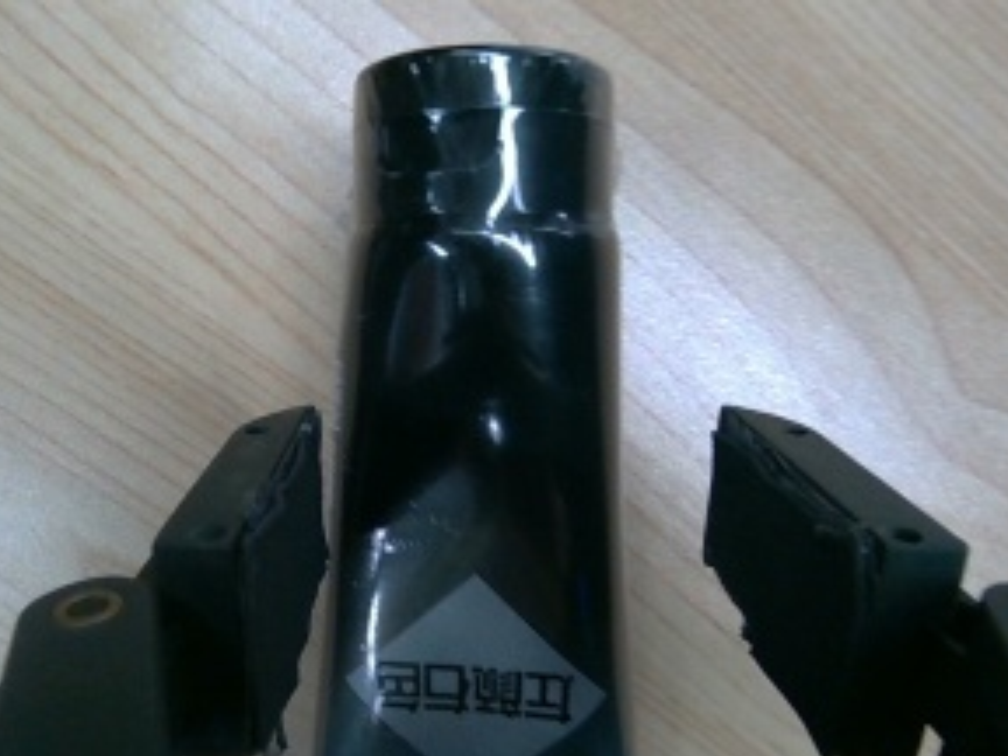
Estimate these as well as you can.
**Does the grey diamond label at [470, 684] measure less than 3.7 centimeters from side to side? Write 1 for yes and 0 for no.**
1

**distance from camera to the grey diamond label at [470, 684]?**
I'd estimate 10.7 centimeters.

